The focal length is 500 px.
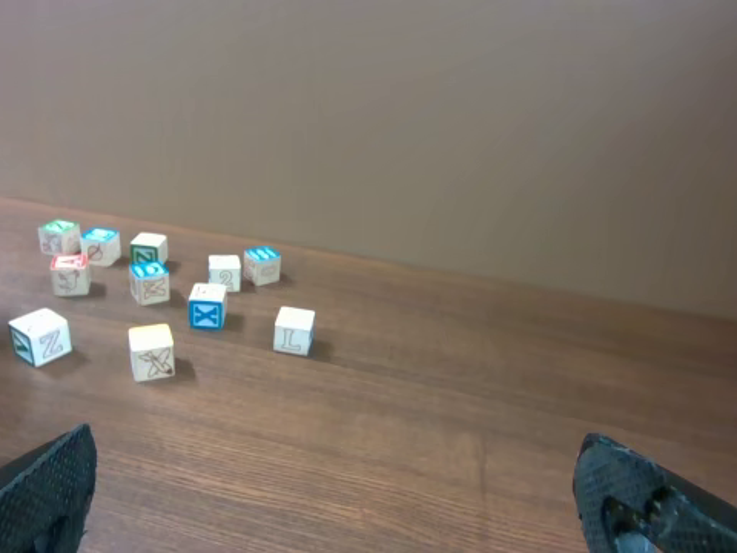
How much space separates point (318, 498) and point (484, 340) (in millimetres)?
255

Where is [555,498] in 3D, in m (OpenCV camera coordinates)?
(0.121, 0.145, 0.332)

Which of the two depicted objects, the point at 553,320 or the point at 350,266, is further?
the point at 350,266

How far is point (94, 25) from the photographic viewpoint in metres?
0.55

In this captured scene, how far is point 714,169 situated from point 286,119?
1.562ft

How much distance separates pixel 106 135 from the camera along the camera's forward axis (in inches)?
23.74

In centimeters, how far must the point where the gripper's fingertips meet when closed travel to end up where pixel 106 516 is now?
24.0

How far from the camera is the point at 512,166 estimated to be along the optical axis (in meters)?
0.58

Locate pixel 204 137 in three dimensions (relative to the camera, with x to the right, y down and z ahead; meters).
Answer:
(-0.200, -0.169, 0.594)

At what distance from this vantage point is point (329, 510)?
29.5cm

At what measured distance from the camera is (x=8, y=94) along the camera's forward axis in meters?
0.59

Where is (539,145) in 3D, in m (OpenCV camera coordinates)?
(0.189, -0.146, 0.566)

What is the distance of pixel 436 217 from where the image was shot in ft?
2.00

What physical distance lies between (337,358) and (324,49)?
33.9 cm

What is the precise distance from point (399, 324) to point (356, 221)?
176mm

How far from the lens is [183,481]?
0.964ft

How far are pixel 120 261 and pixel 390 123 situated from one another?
0.34m

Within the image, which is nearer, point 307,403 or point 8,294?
point 307,403

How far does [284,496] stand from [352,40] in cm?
45.6

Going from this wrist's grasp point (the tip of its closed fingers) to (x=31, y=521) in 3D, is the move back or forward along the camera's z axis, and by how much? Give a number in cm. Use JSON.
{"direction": "back", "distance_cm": 2.2}

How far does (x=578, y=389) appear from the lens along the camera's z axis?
448 millimetres

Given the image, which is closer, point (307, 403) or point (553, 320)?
point (307, 403)

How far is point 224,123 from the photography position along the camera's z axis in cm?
58.5

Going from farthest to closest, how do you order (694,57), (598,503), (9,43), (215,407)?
1. (9,43)
2. (694,57)
3. (215,407)
4. (598,503)

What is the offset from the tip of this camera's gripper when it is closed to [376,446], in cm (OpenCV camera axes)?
(1.2, 8.3, 25.3)

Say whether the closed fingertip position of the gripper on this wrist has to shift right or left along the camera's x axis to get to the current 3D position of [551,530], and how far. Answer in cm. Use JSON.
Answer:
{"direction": "right", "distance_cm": 11.8}

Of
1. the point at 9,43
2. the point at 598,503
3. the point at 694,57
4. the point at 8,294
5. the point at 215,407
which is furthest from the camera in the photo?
the point at 9,43
